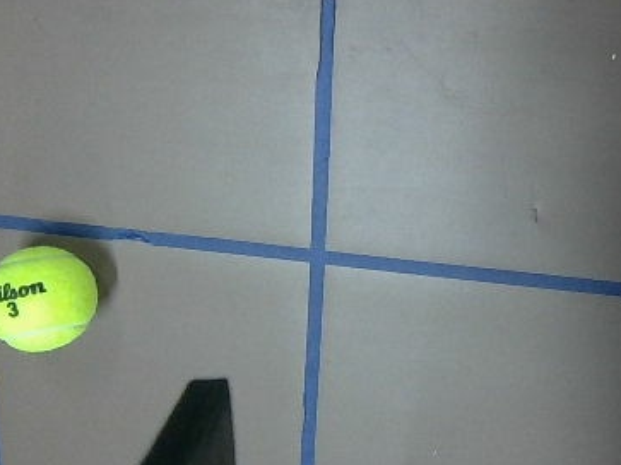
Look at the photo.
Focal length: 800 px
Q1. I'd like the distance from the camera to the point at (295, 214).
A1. The point at (295, 214) sits about 52.1 centimetres away.

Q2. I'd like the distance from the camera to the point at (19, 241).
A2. The point at (19, 241) sits about 57.2 centimetres away.

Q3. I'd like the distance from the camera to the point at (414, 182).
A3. The point at (414, 182) sits about 49.6 centimetres away.

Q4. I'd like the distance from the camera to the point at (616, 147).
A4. The point at (616, 147) sits about 46.1 centimetres away.

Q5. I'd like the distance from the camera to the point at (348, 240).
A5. The point at (348, 240) sits about 52.0 centimetres away.

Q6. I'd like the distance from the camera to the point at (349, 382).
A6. The point at (349, 382) sits about 55.6 centimetres away.

